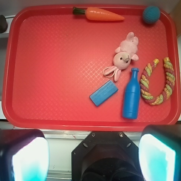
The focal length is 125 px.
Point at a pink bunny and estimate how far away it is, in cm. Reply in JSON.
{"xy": [124, 56], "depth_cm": 27.1}
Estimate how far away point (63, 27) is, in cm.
31.3
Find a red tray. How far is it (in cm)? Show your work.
Position in the image: (50, 75)
Edge pixels: (5, 68), (178, 68)
Size in pixels = 178 - 5 = 173 px
True size ≈ 41.0 cm
Depth = focal length × true size / size in pixels = 125 × 41.0 / 173 = 29.6 cm
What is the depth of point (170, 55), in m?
0.285
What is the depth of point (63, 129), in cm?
27.6
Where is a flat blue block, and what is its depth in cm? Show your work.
Position in the image: (103, 93)
Edge pixels: (92, 102), (114, 84)
Size in pixels = √((114 - 92)² + (102 - 84)²) = 28 px
True size ≈ 6.3 cm
Depth = focal length × true size / size in pixels = 125 × 6.3 / 28 = 28.1 cm
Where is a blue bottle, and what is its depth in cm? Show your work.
Position in the image: (131, 94)
Edge pixels: (129, 118), (135, 68)
Size in pixels = √((135 - 129)² + (118 - 68)²) = 50 px
True size ≈ 11.1 cm
Depth = focal length × true size / size in pixels = 125 × 11.1 / 50 = 27.8 cm
